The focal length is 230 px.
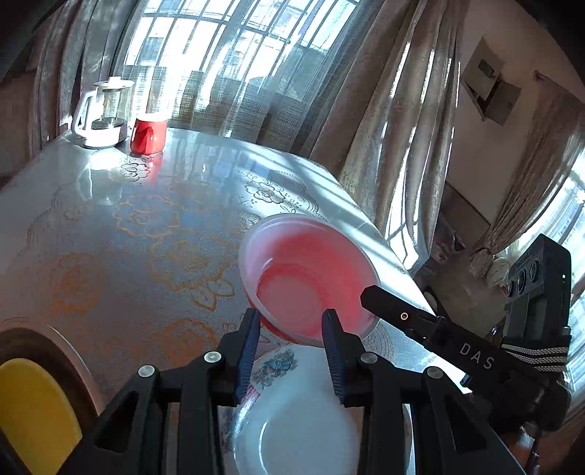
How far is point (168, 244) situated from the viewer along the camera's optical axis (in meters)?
0.278

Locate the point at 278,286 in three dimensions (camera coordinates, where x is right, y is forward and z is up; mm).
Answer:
(-10, 185, -26)

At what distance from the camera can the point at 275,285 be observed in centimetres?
18.3

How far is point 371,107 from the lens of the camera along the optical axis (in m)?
0.760

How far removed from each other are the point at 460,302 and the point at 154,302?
7.230 feet

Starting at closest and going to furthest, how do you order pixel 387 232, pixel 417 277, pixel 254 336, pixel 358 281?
pixel 254 336 < pixel 358 281 < pixel 387 232 < pixel 417 277

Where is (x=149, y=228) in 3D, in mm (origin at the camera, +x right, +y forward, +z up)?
(-205, 279, 39)

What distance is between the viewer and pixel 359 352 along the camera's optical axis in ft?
0.271

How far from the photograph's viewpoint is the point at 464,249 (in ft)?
5.092

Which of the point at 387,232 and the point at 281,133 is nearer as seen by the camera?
the point at 281,133

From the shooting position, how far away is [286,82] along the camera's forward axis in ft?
2.591

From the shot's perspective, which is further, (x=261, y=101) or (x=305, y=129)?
(x=305, y=129)

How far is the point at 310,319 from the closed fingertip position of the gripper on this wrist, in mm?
54

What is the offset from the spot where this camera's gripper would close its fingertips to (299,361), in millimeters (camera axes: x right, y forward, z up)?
(9, 56, -60)

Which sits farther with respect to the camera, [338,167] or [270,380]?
[338,167]

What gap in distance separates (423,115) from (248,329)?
118.3 cm

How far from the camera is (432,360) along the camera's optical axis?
1.070 feet

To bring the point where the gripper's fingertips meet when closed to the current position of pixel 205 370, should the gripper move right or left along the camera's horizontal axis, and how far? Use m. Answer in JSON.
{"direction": "left", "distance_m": 0.031}

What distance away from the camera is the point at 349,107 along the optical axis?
785 millimetres

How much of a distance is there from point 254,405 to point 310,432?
0.068 m

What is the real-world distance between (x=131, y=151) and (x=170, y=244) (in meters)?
0.343

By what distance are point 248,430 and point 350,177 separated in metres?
0.986

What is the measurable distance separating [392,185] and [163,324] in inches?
39.28

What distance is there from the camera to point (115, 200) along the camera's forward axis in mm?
283

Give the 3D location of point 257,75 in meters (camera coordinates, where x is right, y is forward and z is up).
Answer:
(-0.143, 0.729, 0.775)

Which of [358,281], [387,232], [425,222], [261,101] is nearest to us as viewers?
[358,281]

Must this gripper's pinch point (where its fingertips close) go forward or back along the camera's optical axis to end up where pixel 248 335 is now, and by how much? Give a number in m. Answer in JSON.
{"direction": "back", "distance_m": 0.034}
